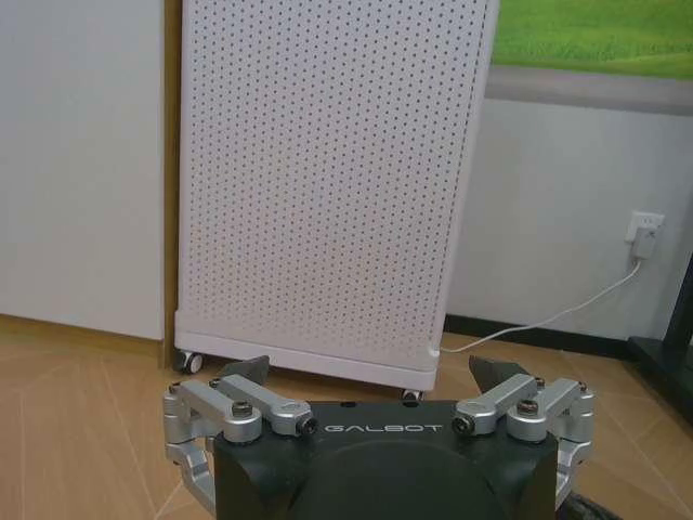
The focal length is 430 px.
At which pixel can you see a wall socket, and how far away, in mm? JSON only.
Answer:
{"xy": [646, 220], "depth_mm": 1170}

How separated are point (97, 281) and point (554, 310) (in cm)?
121.5

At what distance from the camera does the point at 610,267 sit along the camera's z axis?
4.009 feet

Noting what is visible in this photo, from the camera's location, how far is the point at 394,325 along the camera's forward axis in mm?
844

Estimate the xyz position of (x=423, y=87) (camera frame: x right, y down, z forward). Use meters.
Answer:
(0.131, -0.308, 0.733)

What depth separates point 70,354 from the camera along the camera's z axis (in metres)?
0.958

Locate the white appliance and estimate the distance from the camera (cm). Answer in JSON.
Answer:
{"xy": [326, 184], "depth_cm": 79.8}

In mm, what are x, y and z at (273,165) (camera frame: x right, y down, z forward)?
(-140, -189, 803)

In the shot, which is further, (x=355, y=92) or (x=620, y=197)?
(x=620, y=197)

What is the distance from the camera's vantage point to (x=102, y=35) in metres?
0.775

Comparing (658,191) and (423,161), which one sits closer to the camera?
(423,161)

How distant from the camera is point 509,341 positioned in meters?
1.313

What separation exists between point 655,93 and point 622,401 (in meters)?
0.793

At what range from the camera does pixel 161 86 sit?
2.576 ft

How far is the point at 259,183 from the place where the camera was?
0.816 metres

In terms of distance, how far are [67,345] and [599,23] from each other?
5.012ft

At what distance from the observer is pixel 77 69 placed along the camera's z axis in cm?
79.6

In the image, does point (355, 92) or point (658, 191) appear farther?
point (658, 191)

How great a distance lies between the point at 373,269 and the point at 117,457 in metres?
0.533
